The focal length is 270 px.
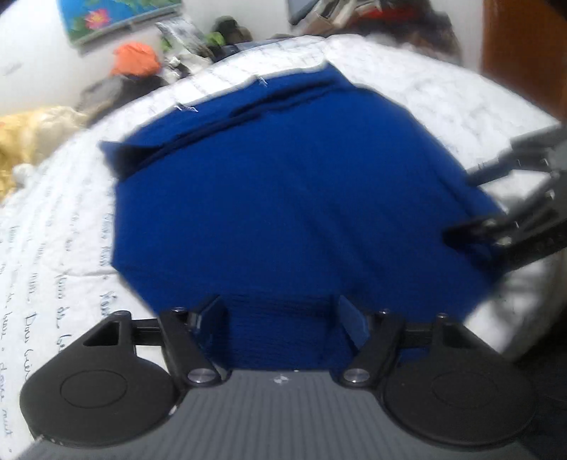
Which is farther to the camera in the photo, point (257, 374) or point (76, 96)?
point (76, 96)

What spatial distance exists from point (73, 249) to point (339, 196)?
267mm

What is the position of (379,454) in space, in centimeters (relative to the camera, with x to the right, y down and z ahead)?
(1.9, 4.1, 3.4)

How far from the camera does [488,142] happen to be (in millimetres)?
228

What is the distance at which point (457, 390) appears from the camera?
0.151ft

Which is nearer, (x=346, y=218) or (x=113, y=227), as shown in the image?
(x=346, y=218)

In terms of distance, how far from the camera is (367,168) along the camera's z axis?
22.3cm

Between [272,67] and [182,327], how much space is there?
627 mm

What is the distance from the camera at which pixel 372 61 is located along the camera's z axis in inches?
19.57

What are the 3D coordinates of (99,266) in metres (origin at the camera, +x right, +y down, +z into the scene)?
(-0.158, 0.026, 0.191)

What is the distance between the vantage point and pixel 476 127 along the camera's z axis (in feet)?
0.821

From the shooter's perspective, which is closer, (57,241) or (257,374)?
(257,374)

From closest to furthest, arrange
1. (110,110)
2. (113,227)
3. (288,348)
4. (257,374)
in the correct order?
(257,374) < (288,348) < (113,227) < (110,110)

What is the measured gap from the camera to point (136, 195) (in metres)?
0.246

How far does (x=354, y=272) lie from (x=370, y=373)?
99 millimetres

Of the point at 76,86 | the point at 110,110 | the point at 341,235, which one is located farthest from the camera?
the point at 76,86

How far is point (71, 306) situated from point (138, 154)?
0.216 meters

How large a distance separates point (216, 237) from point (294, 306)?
0.270 feet

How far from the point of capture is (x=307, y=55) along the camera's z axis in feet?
1.956

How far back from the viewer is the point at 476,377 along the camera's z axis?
0.159ft

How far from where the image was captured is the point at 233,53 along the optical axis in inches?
35.16

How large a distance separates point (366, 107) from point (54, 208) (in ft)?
1.538

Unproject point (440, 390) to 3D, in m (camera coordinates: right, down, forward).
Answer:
(0.039, 0.038, 0.048)
